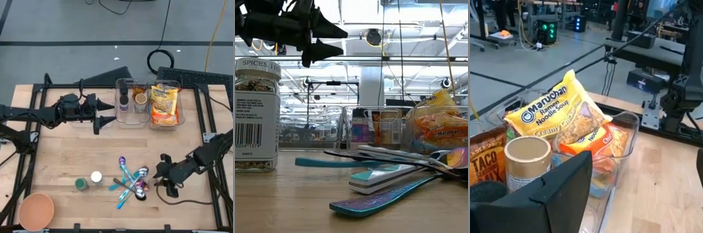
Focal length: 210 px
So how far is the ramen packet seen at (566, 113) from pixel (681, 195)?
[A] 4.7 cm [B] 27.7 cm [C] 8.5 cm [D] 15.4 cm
B

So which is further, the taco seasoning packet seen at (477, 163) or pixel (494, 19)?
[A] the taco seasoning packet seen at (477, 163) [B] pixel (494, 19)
B

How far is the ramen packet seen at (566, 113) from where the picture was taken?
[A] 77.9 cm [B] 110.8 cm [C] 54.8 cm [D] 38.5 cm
D

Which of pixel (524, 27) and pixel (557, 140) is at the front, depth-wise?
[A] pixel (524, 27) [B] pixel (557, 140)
B

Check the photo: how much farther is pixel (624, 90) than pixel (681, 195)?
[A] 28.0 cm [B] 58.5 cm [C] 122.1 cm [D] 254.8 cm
D

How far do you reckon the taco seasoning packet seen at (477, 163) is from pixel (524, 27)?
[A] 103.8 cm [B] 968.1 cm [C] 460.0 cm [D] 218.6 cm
C

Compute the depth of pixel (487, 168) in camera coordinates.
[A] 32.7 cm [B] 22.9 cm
A

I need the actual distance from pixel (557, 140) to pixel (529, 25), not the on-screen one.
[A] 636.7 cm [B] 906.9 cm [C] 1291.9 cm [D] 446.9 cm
D

